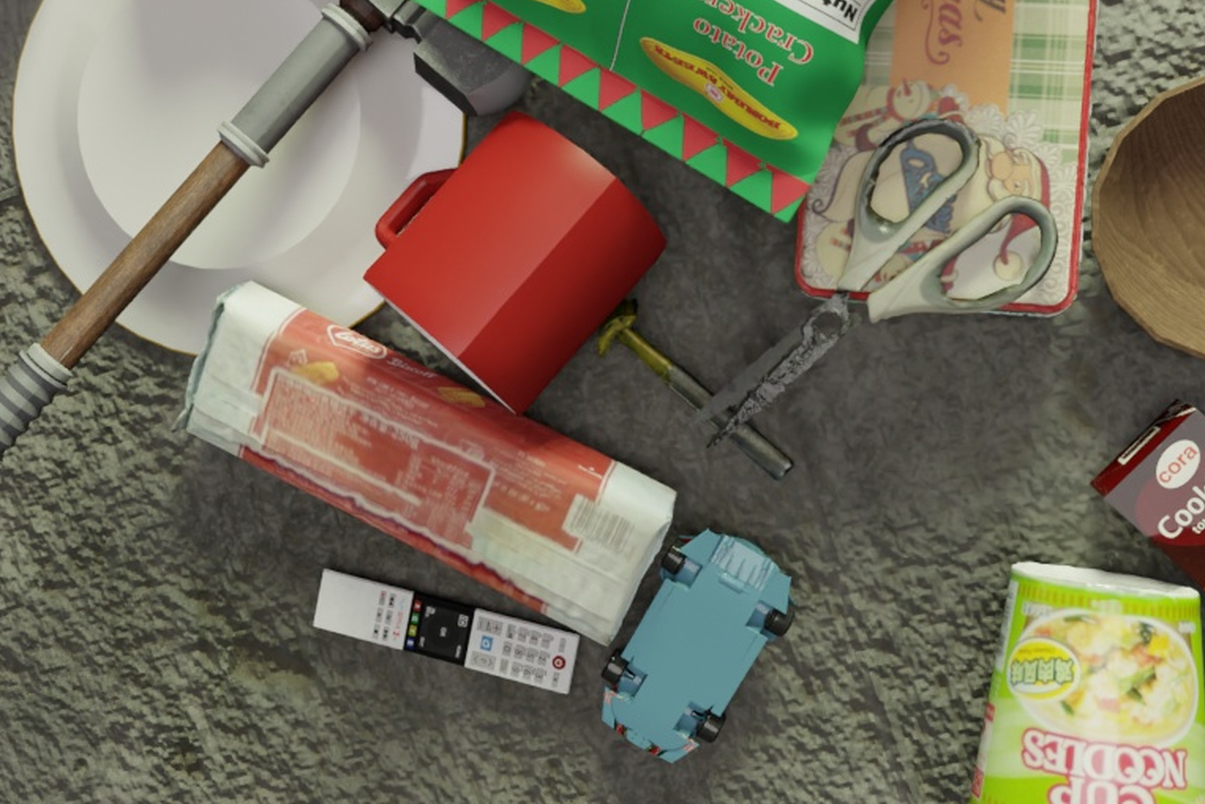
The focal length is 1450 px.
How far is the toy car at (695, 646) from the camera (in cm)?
64.1
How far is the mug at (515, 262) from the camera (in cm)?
62.3
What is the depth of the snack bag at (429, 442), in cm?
65.3
